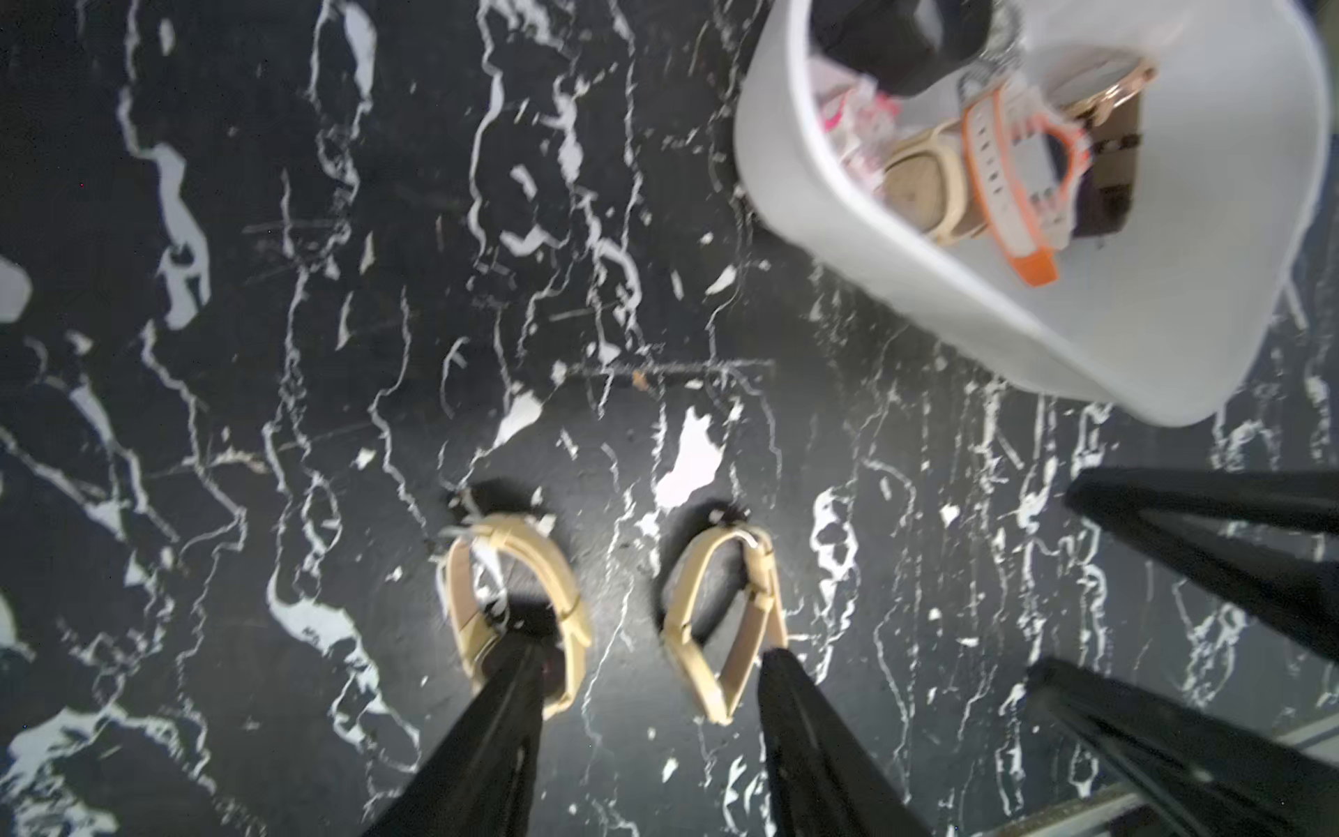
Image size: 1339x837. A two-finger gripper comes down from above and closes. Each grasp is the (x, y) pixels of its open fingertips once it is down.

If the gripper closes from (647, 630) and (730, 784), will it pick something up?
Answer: No

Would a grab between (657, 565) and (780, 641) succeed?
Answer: Yes

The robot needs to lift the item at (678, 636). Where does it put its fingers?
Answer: [[662, 548], [766, 649]]

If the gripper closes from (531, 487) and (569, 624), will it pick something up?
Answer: No

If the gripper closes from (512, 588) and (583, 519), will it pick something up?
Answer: Yes

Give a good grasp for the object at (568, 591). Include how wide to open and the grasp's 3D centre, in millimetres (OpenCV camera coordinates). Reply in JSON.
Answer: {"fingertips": [[515, 589], [589, 533]], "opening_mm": 33, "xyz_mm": [-40, 55, 181]}

